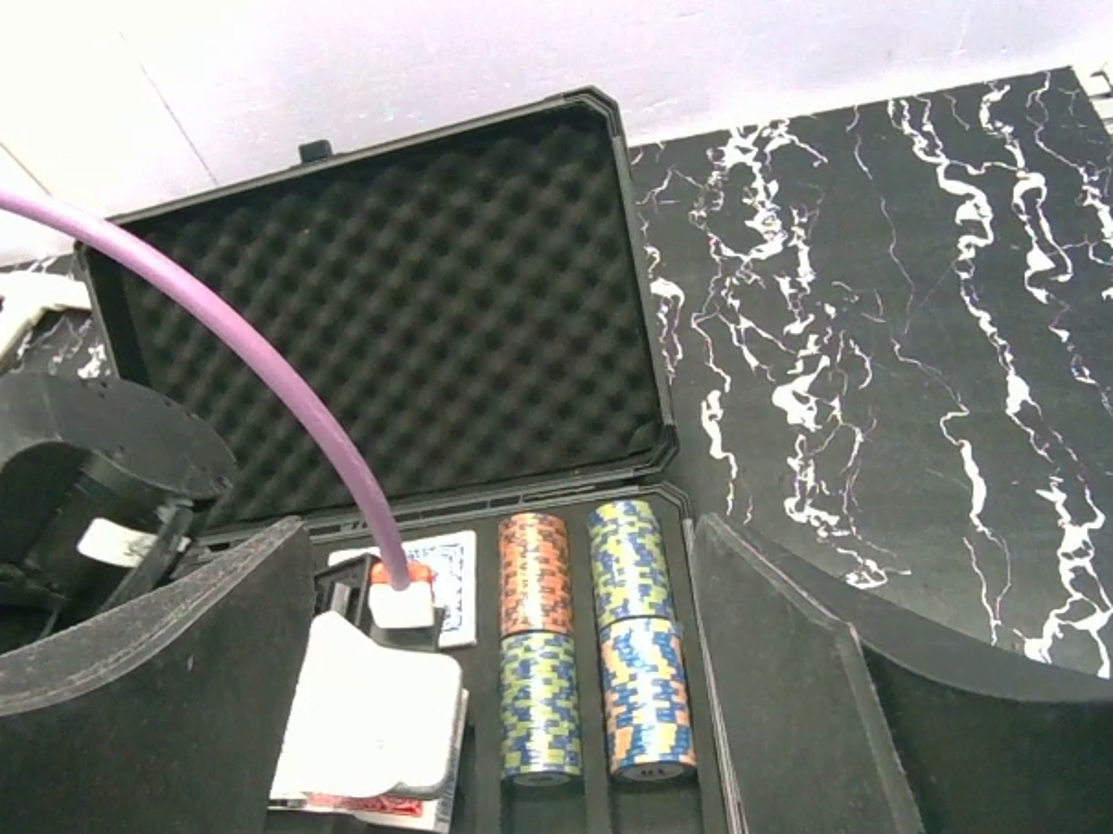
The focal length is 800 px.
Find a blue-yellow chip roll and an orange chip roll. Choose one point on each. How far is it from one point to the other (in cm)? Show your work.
Blue-yellow chip roll: pixel (543, 753), depth ~ 36.5 cm
Orange chip roll: pixel (532, 532), depth ~ 43.3 cm
Offset in the image plane ~ 9.3 cm
Depth offset = 43.3 - 36.5 = 6.8 cm
Total distance = sqrt(offset in the image plane**2 + depth offset**2) = sqrt(9.3**2 + 6.8**2) = 11.5 cm
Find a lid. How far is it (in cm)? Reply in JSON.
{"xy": [424, 260], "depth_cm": 46.7}
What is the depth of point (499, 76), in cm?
66.6
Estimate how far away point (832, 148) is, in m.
0.629
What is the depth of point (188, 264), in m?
0.488
